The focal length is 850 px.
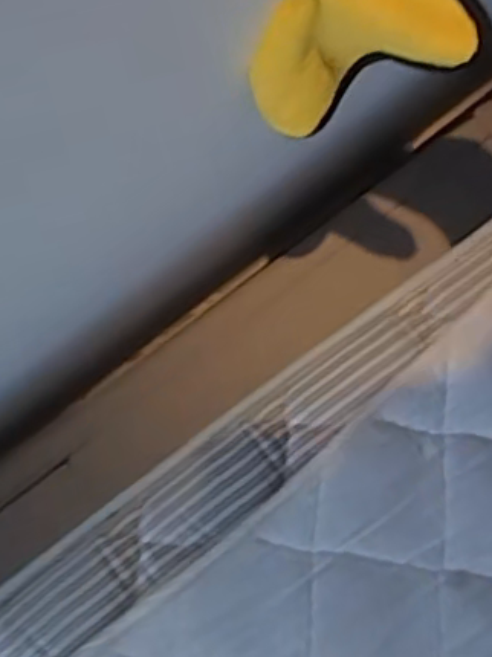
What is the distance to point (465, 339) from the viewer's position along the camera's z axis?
0.677 meters

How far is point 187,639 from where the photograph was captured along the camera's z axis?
675mm

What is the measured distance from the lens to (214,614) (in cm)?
67.5

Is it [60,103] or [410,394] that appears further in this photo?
[60,103]

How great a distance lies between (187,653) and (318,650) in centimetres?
9.8

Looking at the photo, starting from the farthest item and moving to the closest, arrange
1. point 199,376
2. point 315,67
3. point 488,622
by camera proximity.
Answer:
point 199,376 > point 488,622 > point 315,67

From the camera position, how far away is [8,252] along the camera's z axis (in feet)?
2.544

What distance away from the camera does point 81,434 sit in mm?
908

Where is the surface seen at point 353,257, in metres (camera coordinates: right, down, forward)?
(0.115, -0.077, 0.908)

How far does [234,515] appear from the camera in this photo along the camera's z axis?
0.682 meters

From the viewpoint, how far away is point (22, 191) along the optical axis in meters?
0.764

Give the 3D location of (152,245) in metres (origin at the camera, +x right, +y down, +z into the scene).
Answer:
(-0.090, -0.081, 0.815)

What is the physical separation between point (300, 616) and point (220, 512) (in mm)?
95

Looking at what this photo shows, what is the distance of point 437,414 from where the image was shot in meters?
0.676

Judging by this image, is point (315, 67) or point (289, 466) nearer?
point (315, 67)

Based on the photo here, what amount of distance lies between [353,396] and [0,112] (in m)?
0.390

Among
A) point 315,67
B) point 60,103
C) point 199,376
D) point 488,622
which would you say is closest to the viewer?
point 315,67

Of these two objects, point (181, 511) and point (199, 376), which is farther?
point (199, 376)

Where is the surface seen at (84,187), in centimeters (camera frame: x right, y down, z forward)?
(-14.9, -13.2, 78.2)

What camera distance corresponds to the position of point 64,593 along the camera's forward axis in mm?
703

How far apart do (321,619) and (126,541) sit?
16.2 centimetres

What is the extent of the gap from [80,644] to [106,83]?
46.2 centimetres

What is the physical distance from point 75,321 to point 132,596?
0.251 metres
